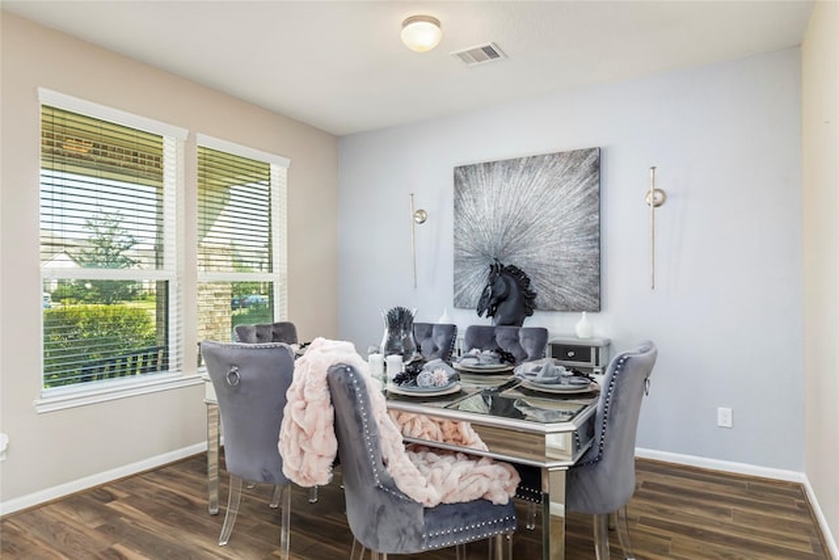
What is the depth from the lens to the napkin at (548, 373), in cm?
217.4
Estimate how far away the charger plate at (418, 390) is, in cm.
200.6
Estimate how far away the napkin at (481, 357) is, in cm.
259.6
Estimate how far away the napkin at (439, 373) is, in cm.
204.9
